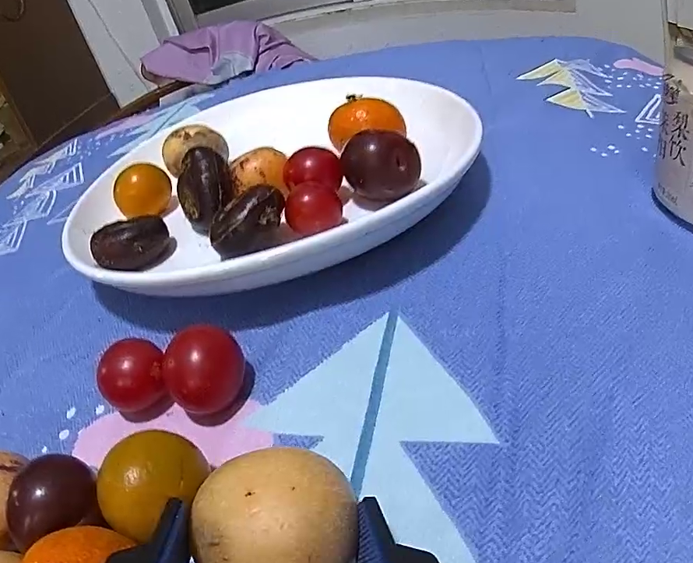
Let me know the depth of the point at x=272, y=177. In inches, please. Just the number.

9.9

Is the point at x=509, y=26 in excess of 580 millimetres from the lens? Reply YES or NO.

YES

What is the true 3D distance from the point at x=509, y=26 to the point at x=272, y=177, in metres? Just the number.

1.227

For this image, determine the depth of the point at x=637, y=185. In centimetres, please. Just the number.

25.1

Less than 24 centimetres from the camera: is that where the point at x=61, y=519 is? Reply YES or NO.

YES

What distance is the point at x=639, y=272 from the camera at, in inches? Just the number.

7.7

